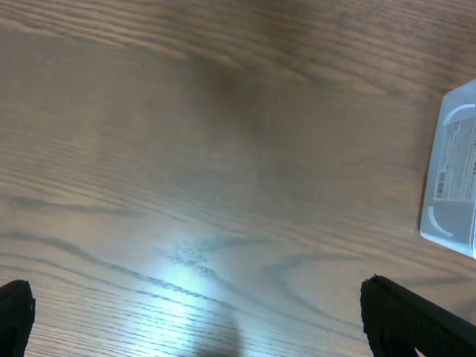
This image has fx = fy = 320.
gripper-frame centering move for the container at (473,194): 22 centimetres right / 6 centimetres down
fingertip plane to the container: 16 centimetres
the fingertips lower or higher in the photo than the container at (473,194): lower
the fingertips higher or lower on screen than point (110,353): higher
